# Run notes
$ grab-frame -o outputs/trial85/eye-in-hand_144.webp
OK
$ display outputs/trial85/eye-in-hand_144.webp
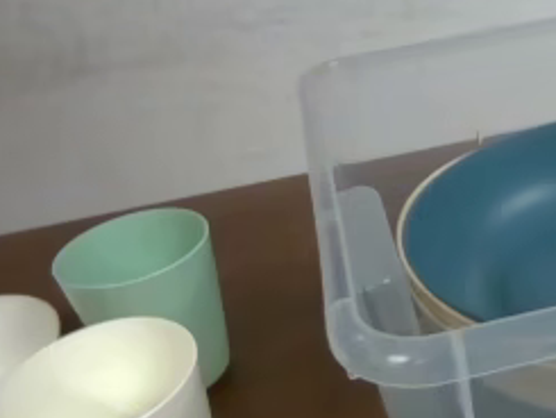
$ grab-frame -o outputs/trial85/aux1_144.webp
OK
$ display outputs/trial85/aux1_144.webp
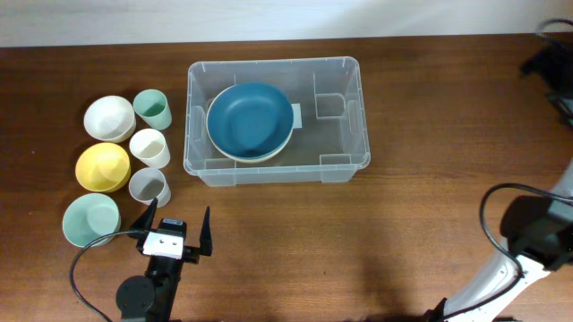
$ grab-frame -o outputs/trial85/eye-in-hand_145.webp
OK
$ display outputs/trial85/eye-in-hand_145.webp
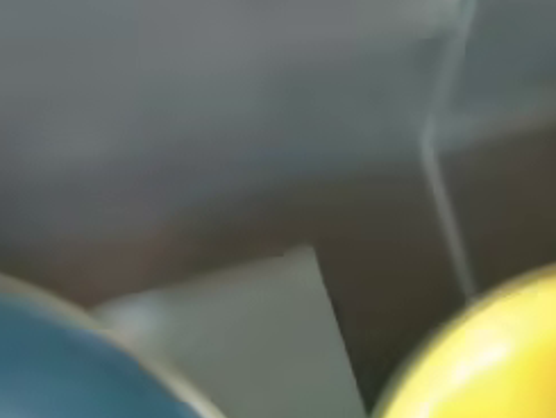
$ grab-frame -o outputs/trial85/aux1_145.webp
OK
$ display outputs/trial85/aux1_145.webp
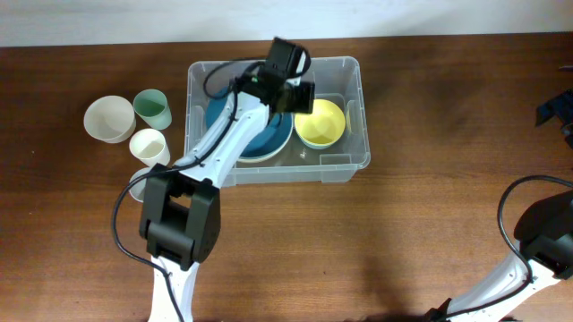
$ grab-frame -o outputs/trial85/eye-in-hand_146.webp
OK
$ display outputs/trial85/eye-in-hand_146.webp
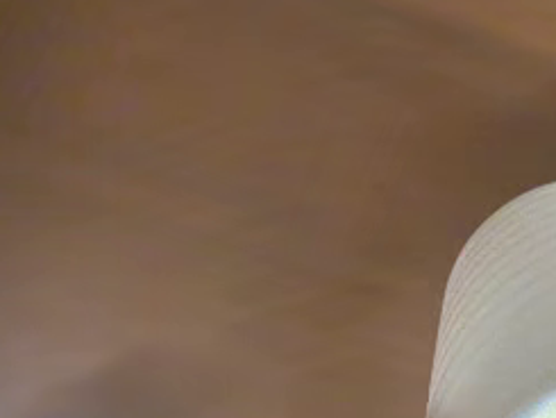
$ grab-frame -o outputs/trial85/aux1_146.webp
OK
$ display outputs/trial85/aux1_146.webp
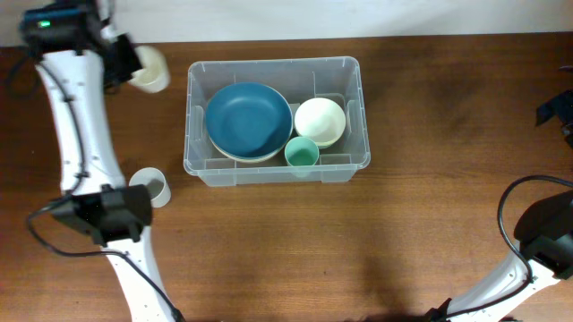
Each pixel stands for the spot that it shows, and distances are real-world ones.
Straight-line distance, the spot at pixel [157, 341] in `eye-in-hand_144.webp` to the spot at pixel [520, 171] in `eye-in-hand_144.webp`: 223 mm.
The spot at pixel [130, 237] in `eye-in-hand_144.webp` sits 425 mm from the camera.
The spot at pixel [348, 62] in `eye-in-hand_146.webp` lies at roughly 339 mm from the camera.
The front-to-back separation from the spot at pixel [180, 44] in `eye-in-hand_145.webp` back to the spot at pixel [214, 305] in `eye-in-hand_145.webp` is 77 mm.
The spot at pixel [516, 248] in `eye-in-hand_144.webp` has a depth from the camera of 398 mm.
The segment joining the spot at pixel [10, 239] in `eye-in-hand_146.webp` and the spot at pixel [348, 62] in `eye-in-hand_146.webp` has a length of 170 mm.
